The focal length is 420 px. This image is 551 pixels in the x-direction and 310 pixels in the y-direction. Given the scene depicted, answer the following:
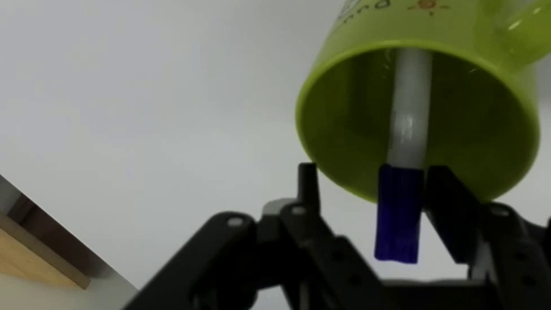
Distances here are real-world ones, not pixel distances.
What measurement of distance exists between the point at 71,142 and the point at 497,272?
17.51 inches

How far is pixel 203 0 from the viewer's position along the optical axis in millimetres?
253

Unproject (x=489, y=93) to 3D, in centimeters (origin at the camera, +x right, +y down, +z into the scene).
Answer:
(9.4, -2.7, 17.8)

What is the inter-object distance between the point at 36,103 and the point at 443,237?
401 mm

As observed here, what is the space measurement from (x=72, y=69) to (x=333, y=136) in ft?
0.870

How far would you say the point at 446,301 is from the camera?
9.0cm

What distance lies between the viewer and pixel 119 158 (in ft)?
1.442

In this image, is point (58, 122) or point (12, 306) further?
point (12, 306)

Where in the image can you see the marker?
(400,213)

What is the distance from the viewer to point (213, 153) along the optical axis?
372 millimetres

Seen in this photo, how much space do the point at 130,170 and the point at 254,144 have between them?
0.573 feet

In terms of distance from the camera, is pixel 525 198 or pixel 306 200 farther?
pixel 525 198

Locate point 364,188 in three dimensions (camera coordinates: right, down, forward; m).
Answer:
(0.038, 0.014, 0.176)

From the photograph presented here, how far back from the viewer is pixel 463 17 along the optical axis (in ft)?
0.394

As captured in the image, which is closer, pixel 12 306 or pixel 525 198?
pixel 525 198

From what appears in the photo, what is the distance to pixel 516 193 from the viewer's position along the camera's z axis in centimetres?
28.2

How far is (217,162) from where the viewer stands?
0.381 m

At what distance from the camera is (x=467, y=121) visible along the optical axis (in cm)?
18.3
